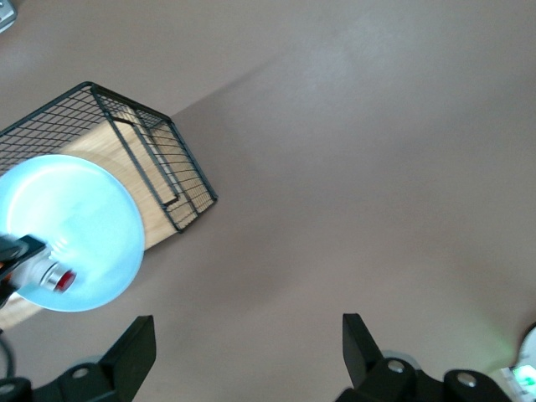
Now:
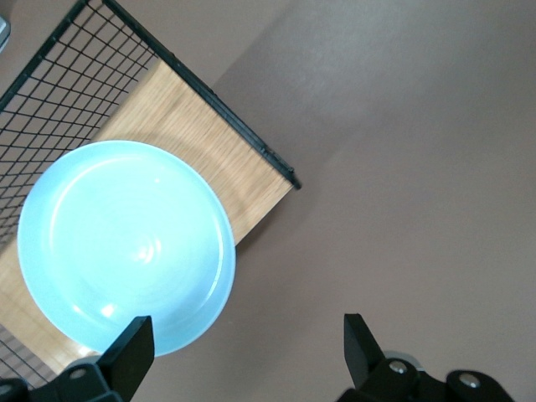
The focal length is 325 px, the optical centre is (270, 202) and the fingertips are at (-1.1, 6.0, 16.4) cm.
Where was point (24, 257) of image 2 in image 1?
out of view
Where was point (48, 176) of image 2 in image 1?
[9, 174]
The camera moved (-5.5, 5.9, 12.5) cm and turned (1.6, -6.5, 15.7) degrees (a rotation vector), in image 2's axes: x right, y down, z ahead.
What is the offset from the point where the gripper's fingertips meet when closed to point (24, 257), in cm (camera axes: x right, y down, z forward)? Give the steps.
Match in image 1: out of view, so can't triangulate
Estimated depth ~ 26.5 cm
Right of the camera ~ -20.3 cm
Down from the camera ~ 4.6 cm
From the fingertips = (right, down, depth) - fingertips = (-20.3, 4.6, 26.5) - (-1.1, 6.0, 16.4) = (-19.2, -1.4, 10.1) cm
Between the fingers? no
